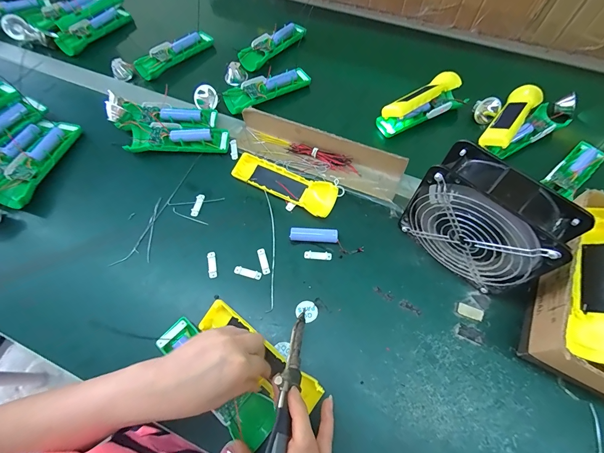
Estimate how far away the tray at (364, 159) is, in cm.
47.8
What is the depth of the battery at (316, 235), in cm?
42.9
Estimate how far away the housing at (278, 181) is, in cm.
46.4
